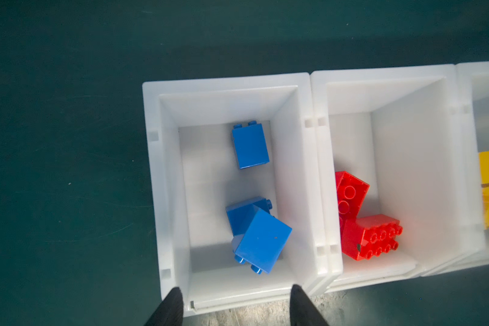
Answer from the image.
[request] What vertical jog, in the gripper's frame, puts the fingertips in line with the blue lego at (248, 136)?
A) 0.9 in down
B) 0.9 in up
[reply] B)
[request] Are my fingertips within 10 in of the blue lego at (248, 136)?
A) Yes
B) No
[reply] A)
